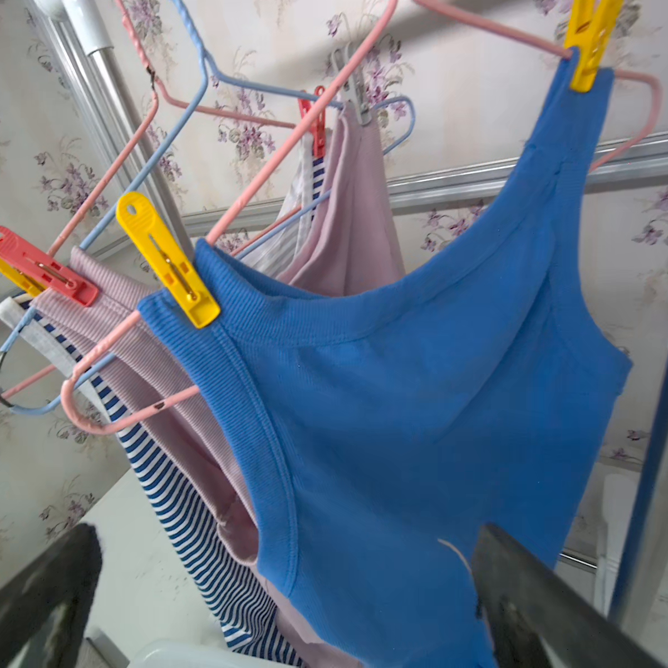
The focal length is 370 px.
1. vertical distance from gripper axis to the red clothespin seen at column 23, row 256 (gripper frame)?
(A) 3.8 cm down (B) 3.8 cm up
(B)
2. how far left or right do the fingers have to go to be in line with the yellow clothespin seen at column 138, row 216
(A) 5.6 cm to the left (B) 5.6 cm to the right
(A)
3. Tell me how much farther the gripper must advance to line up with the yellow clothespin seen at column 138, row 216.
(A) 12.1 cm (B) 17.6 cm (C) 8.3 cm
(C)
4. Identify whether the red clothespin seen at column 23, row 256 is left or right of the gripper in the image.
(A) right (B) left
(B)
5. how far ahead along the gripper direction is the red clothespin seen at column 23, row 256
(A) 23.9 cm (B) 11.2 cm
(B)
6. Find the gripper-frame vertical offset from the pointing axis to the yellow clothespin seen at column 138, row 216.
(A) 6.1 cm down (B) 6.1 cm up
(B)
